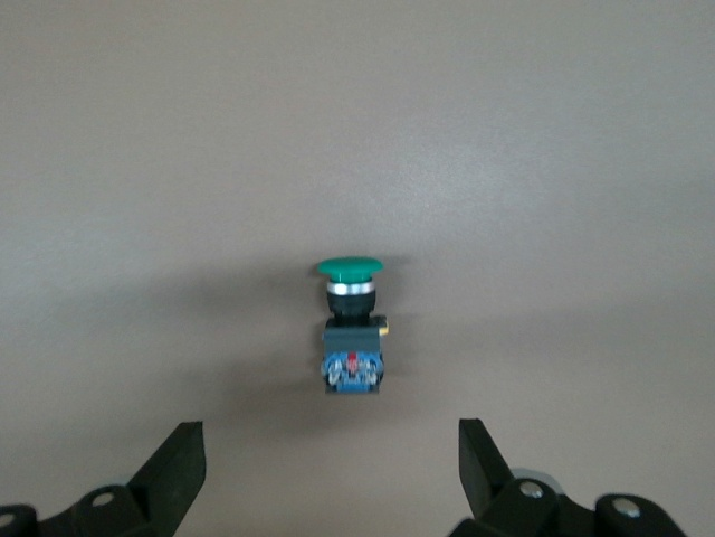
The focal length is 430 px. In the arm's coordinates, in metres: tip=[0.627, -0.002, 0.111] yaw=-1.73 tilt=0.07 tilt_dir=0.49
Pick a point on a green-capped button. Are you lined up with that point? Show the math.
Green-capped button: at (343, 269)
Spot straight below the gripper: (347, 360)
Error right in the image ≈ -0.002 m
Error up in the image ≈ 0.054 m
Image right, in the arm's axes = (cos(yaw), sin(yaw)) = (cos(-1.73), sin(-1.73)) = (-0.159, -0.987)
Image up, in the arm's axes = (-sin(yaw), cos(yaw)) = (0.987, -0.159)
Move = error right × image right + error up × image up = -0.002 × (-0.159, -0.987) + 0.054 × (0.987, -0.159) = (0.054, -0.007) m
New position = tip + move = (0.627, -0.002) + (0.054, -0.007) = (0.681, -0.009) m
Length of the move = √(0.054² + (-0.007)²) = 0.054 m
Lined up (within 0.02 m)? 0.054 ≥ 0.02, so no
